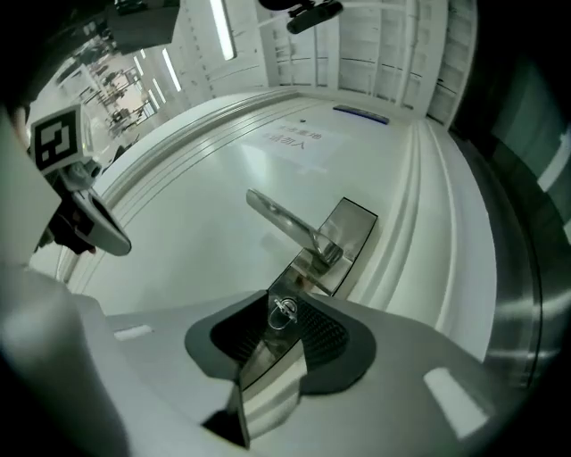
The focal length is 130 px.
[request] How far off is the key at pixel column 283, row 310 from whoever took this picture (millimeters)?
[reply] approximately 144 mm
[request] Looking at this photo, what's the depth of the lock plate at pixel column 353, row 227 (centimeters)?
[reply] approximately 19.9 cm
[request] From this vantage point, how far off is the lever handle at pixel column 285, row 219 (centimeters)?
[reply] approximately 14.2 cm
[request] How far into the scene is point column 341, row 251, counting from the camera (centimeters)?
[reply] approximately 12.6 cm
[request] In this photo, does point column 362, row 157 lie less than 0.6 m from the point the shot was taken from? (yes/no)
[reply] yes
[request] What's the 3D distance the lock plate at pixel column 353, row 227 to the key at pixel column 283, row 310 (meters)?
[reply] approximately 0.158 m
